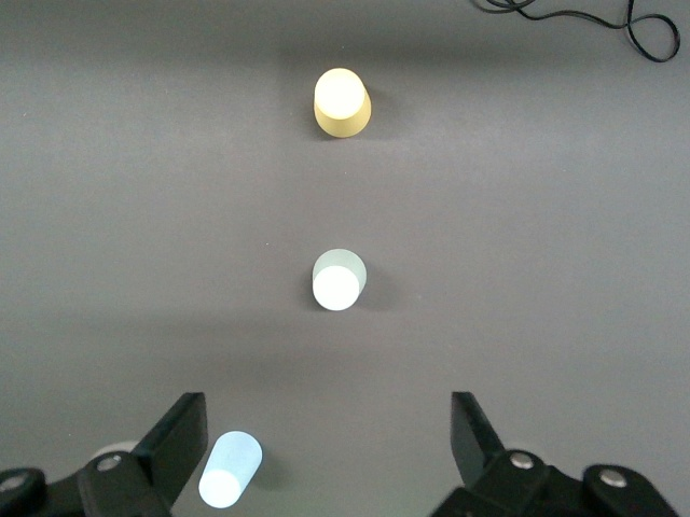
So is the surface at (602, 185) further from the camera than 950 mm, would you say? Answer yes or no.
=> no
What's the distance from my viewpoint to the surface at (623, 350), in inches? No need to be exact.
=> 24 in
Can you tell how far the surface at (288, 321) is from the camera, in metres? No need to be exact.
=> 0.61 m
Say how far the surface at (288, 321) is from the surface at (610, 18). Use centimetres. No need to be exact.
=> 59 cm
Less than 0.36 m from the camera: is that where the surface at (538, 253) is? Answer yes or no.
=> no
